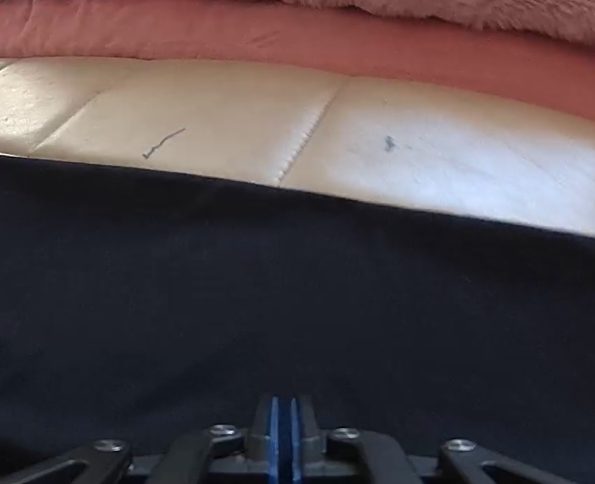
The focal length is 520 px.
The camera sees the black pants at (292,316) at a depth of 8.5 inches.
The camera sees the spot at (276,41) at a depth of 16.9 inches.
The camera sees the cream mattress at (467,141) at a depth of 12.2 inches.
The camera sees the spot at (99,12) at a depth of 19.8 inches.
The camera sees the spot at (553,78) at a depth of 13.8 inches.
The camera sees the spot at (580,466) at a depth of 5.9 inches.
